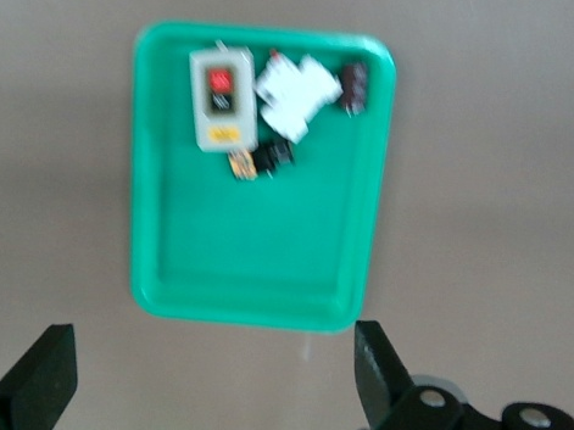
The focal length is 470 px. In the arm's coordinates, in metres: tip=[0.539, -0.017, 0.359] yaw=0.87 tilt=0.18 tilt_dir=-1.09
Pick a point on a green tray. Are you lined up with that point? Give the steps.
Green tray: pixel (263, 251)
Spot straight below the gripper: (259, 128)
Offset right in the picture ≈ 0.002 m
Offset up in the picture ≈ -0.149 m
Picture right, in the arm's axes = (cos(yaw), sin(yaw)) = (cos(0.87), sin(0.87)) = (0.645, 0.764)
Picture up, in the arm's axes = (-sin(yaw), cos(yaw)) = (-0.764, 0.645)
Move = offset right × picture right + offset up × picture up = 0.002 × (0.645, 0.764) + (-0.149) × (-0.764, 0.645) = (0.115, -0.095) m
Goal = tip + move = (0.539, -0.017) + (0.115, -0.095) = (0.654, -0.112) m
Length of the move = √(0.115² + (-0.095)²) = 0.149 m
Lined up (within 0.02 m)? 0.149 ≥ 0.02, so no
